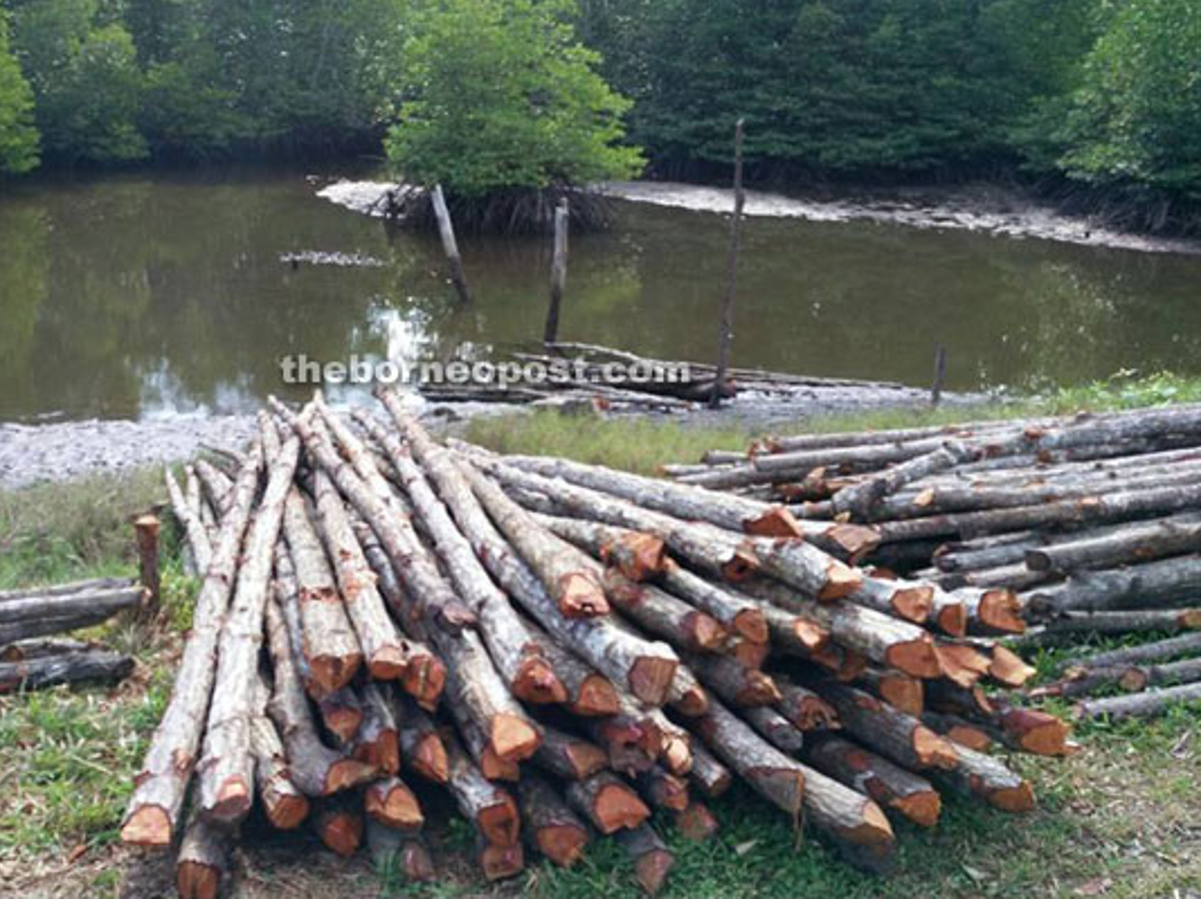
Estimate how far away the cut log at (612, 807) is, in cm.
375.8
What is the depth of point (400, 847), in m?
3.867
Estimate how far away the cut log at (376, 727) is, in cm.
386.1
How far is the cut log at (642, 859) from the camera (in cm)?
376.8
